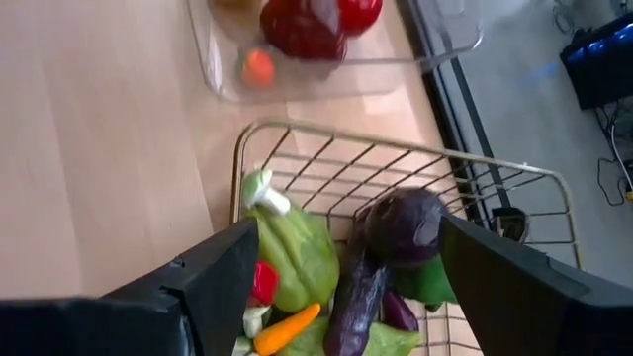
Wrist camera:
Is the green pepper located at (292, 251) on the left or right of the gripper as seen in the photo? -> It's left for the green pepper located at (292, 251).
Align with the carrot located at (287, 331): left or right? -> Pretty sure it's left.
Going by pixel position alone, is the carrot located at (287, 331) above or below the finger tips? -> The carrot located at (287, 331) appears below the finger tips in the photo.
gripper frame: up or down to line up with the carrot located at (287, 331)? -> In the tool frame, the vertical direction toward the carrot located at (287, 331) is down.
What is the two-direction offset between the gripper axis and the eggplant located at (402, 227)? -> The alignment correction needed for the eggplant located at (402, 227) in the tool frame is 5.3 centimetres right and 6.3 centimetres down.
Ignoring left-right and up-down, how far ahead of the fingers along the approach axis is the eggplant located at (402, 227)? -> About 11.4 centimetres along the axis.
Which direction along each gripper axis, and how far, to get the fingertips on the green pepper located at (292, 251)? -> Go 2.8 centimetres left, 7.5 centimetres down and 10.1 centimetres forward.
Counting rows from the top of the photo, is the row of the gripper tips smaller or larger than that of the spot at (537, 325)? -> The row number is smaller for the gripper tips.
